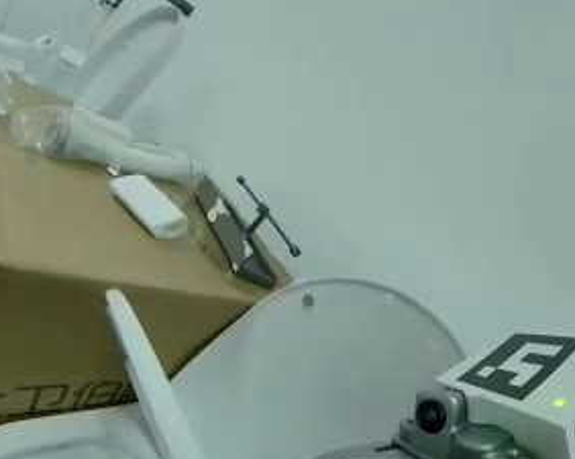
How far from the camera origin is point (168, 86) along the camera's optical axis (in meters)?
1.197

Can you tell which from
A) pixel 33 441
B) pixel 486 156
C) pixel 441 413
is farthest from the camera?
pixel 486 156

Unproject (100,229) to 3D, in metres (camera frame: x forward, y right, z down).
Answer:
(0.308, -0.202, -0.010)

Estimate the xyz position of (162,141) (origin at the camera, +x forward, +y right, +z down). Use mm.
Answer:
(1104, -438, -339)

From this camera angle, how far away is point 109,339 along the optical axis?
29.0cm

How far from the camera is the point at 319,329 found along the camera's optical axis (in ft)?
1.243

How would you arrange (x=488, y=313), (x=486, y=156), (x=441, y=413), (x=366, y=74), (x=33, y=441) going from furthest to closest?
(x=366, y=74) > (x=486, y=156) > (x=488, y=313) > (x=33, y=441) > (x=441, y=413)

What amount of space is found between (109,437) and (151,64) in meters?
0.841

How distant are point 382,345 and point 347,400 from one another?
7.7cm

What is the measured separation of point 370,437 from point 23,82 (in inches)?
33.11

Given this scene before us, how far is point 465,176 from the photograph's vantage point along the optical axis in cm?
59.6

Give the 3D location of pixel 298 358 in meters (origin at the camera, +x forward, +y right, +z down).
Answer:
(0.373, 0.019, 0.161)

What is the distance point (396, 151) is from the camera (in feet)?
2.219

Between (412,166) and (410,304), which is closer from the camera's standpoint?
(410,304)

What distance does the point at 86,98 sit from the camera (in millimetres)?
898

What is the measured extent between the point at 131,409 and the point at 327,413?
0.319 meters

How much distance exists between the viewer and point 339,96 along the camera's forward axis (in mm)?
786

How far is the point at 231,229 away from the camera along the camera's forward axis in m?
0.544

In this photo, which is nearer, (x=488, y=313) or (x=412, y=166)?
(x=488, y=313)

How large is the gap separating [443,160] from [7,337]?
0.740 meters

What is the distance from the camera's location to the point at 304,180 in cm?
76.1

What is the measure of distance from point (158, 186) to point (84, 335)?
35.3 cm
